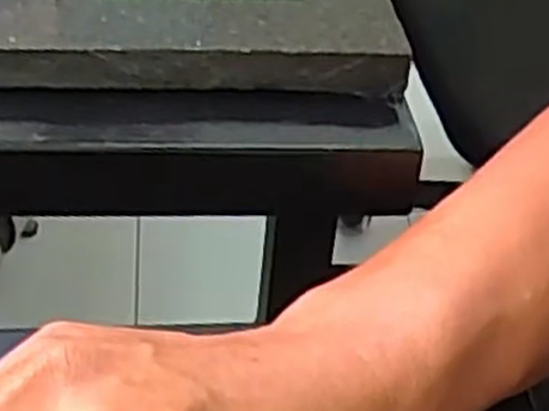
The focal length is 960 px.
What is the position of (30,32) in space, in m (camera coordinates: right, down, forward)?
(-0.091, -0.064, 0.352)

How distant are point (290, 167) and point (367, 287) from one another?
64 mm

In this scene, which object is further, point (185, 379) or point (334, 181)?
point (334, 181)

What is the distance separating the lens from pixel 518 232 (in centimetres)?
31.6

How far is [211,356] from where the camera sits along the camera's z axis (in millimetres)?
256

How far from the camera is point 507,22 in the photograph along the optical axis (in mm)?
1313

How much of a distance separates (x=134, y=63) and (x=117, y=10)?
0.028 metres

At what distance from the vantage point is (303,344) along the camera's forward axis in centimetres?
27.7

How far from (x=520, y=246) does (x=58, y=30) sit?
183 millimetres

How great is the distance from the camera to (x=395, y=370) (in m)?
0.275

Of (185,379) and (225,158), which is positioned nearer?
(185,379)

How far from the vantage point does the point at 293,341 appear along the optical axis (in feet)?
0.914

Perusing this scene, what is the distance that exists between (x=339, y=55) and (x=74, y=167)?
107mm

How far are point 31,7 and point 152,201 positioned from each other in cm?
9.1

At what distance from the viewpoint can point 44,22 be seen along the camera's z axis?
358 mm

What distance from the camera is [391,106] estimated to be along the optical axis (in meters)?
0.369

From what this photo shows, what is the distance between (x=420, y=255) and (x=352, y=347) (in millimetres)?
47

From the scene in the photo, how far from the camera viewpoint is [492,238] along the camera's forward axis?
314mm

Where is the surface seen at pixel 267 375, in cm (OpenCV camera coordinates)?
(-0.2, 4.4, 25.7)

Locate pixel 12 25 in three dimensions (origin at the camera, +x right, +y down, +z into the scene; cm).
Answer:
(-9.8, -6.7, 35.3)
